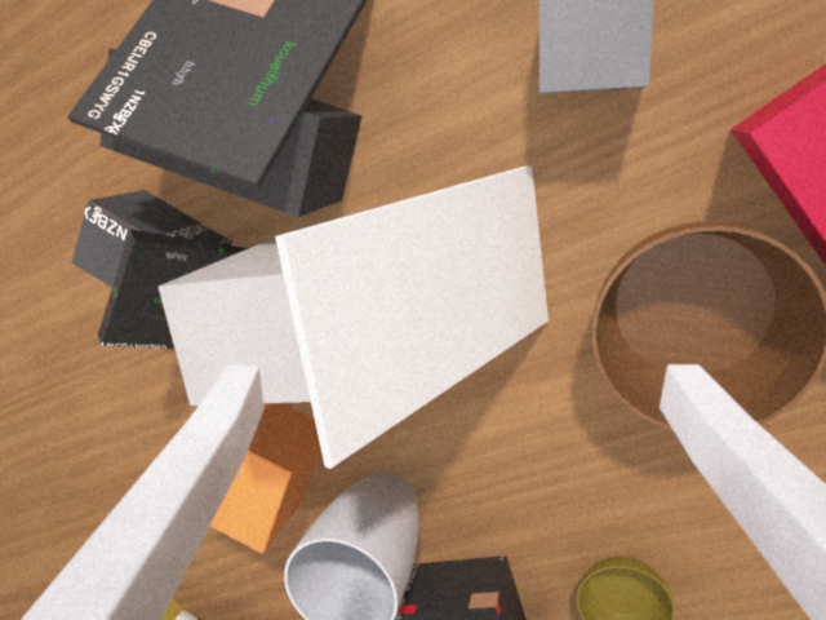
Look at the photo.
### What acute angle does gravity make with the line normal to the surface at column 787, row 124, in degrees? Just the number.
0

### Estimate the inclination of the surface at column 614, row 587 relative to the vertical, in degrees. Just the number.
90

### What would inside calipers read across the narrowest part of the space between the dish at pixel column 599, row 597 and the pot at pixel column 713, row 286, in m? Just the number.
0.107

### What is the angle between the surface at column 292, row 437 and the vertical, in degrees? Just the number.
0

